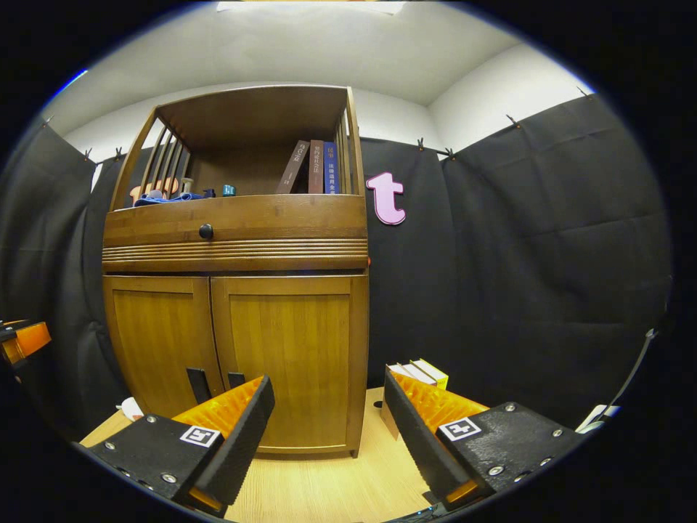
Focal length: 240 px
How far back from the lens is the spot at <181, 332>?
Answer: 34.2 centimetres
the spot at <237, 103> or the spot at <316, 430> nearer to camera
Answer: the spot at <316, 430>
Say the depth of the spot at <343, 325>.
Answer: 41.3 centimetres
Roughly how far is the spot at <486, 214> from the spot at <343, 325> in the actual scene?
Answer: 102.7 centimetres
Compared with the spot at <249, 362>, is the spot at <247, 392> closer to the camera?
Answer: yes
